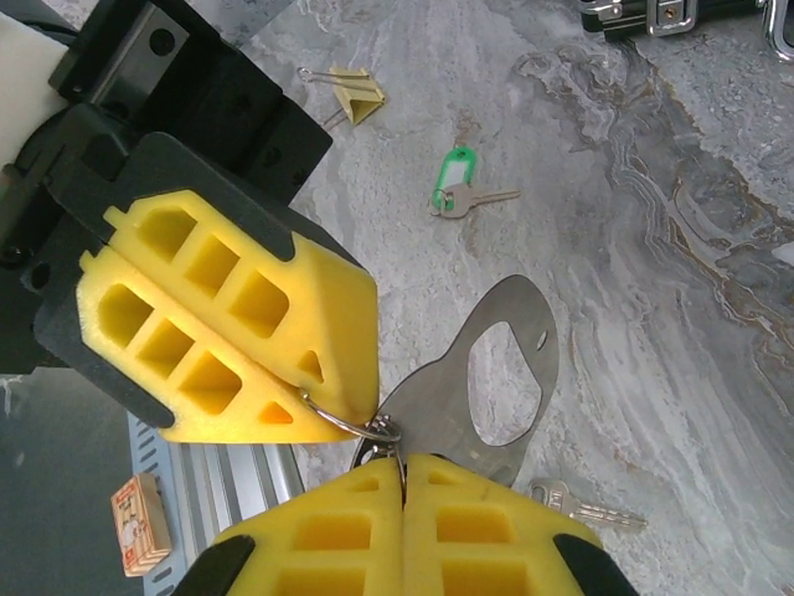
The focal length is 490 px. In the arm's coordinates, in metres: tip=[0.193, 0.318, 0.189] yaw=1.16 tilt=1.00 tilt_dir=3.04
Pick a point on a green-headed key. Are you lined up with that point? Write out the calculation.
Green-headed key: at (450, 179)
Where the gripper would land, going straight down: (556, 522)
Offset right in the picture: about -0.035 m
Offset up in the picture: about 0.218 m
Picture right, in the arm's axes = (cos(yaw), sin(yaw)) = (cos(1.16), sin(1.16)) = (0.399, 0.917)
Picture up, in the arm's axes = (-sin(yaw), cos(yaw)) = (-0.917, 0.399)
Move = offset right * picture right + offset up * picture up = -0.035 * (0.399, 0.917) + 0.218 * (-0.917, 0.399) = (-0.214, 0.055) m
Target = tip + move = (0.193, 0.318) + (-0.214, 0.055) = (-0.021, 0.373) m
Distance to move = sqrt((-0.214)^2 + 0.055^2) = 0.221 m
Lined up (within 0.02 m)? 0.221 >= 0.02, so no
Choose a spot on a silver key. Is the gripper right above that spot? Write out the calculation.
Silver key: at (586, 507)
Where the gripper would land, going straight down: (556, 522)
Offset right in the picture: about 0.015 m
Offset up in the picture: about 0.005 m
Picture right, in the arm's axes = (cos(yaw), sin(yaw)) = (cos(1.16), sin(1.16)) = (0.399, 0.917)
Picture up, in the arm's axes = (-sin(yaw), cos(yaw)) = (-0.917, 0.399)
Move = offset right * picture right + offset up * picture up = 0.015 * (0.399, 0.917) + 0.005 * (-0.917, 0.399) = (0.001, 0.016) m
Target = tip + move = (0.193, 0.318) + (0.001, 0.016) = (0.194, 0.334) m
Distance to move = sqrt(0.001^2 + 0.016^2) = 0.016 m
Lined up (within 0.02 m)? 0.016 < 0.02, so yes
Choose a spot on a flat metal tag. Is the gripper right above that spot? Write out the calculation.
Flat metal tag: at (450, 390)
Where the gripper would land, going straight down: (556, 522)
Offset right in the picture: about -0.047 m
Offset up in the picture: about 0.071 m
Picture right, in the arm's axes = (cos(yaw), sin(yaw)) = (cos(1.16), sin(1.16)) = (0.399, 0.917)
Picture up, in the arm's axes = (-sin(yaw), cos(yaw)) = (-0.917, 0.399)
Move = offset right * picture right + offset up * picture up = -0.047 * (0.399, 0.917) + 0.071 * (-0.917, 0.399) = (-0.084, -0.015) m
Target = tip + move = (0.193, 0.318) + (-0.084, -0.015) = (0.109, 0.303) m
Distance to move = sqrt((-0.084)^2 + (-0.015)^2) = 0.085 m
Lined up (within 0.02 m)? 0.085 >= 0.02, so no
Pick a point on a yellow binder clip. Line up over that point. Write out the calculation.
Yellow binder clip: at (354, 96)
Where the gripper would land, going straight down: (556, 522)
Offset right in the picture: about -0.106 m
Offset up in the picture: about 0.324 m
Picture right, in the arm's axes = (cos(yaw), sin(yaw)) = (cos(1.16), sin(1.16)) = (0.399, 0.917)
Picture up, in the arm's axes = (-sin(yaw), cos(yaw)) = (-0.917, 0.399)
Move = offset right * picture right + offset up * picture up = -0.106 * (0.399, 0.917) + 0.324 * (-0.917, 0.399) = (-0.339, 0.032) m
Target = tip + move = (0.193, 0.318) + (-0.339, 0.032) = (-0.146, 0.350) m
Distance to move = sqrt((-0.339)^2 + 0.032^2) = 0.341 m
Lined up before moving (within 0.02 m)? 0.341 >= 0.02, so no
